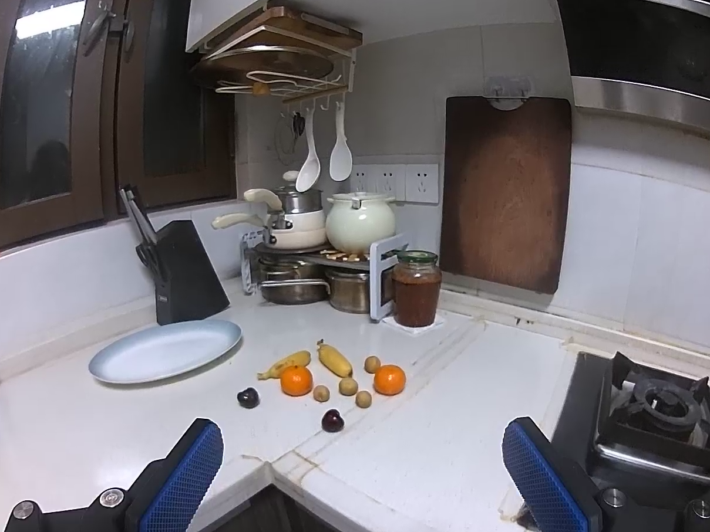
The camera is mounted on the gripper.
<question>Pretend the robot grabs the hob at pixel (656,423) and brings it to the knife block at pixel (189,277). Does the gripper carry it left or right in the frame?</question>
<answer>left</answer>
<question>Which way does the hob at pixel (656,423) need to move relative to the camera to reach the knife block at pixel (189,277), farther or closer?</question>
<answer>farther</answer>
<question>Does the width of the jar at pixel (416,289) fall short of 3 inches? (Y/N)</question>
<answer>N</answer>
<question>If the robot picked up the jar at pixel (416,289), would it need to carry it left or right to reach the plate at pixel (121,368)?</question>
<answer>left</answer>
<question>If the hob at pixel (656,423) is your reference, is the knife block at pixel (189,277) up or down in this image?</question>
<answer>up</answer>
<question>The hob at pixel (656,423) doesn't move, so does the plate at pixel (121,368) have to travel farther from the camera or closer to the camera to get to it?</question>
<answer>closer</answer>
